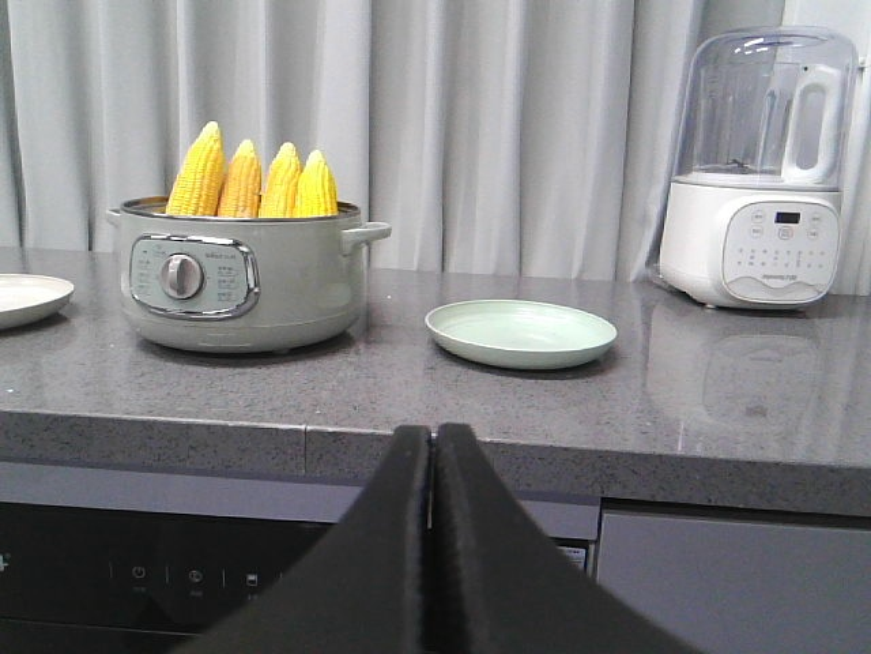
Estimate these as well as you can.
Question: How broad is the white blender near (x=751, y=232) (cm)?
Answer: 22.0 cm.

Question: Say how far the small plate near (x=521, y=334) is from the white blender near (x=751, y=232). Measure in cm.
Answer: 35.4 cm.

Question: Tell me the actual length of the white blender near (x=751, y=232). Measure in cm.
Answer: 36.0 cm.

